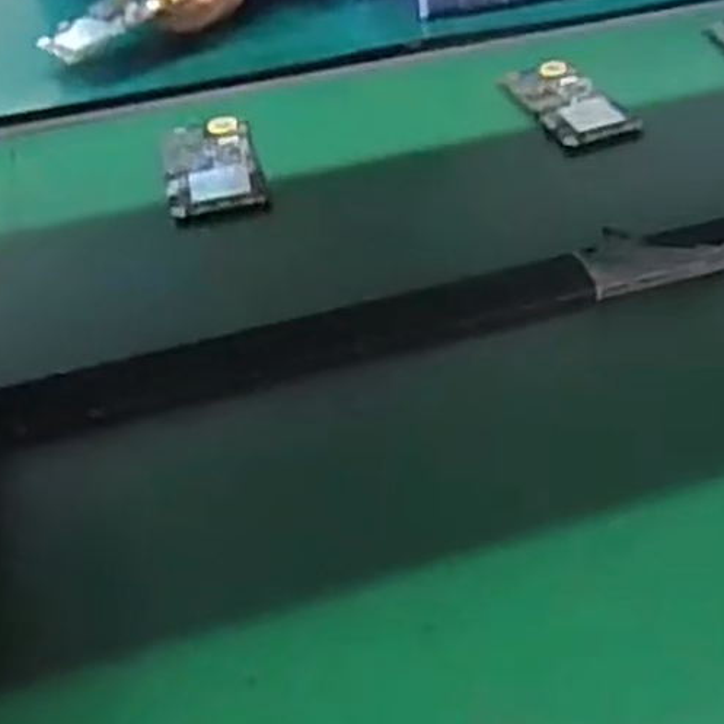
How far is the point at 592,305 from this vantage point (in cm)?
64.6

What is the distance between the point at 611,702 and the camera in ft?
1.45

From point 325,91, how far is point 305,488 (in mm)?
376

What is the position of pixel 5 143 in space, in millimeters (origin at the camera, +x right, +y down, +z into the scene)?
(-251, -155, 827)

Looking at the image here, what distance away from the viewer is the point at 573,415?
1.961 feet

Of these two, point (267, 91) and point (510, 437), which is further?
point (267, 91)

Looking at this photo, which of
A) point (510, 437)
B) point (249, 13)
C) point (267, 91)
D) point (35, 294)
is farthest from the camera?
point (249, 13)

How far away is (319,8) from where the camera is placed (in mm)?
1060

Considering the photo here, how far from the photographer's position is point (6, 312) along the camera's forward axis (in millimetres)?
721

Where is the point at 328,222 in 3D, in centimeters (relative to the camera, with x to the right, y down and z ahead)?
(-2.1, -10.0, 79.0)

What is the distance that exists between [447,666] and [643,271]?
0.956 ft

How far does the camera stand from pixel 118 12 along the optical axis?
0.91 metres

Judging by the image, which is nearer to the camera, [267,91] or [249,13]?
[267,91]

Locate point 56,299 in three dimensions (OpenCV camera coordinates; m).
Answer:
(-0.193, -0.039, 0.734)

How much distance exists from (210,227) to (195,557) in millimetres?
272

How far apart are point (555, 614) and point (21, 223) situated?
47.2 cm

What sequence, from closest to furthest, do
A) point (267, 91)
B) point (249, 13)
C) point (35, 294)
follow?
point (35, 294), point (267, 91), point (249, 13)

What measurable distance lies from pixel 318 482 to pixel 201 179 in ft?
0.88

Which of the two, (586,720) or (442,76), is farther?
(442,76)

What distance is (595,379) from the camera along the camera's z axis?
606mm

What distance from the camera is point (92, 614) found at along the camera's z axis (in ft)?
1.81

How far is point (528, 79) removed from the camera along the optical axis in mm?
846

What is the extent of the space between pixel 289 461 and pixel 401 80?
1.245 ft
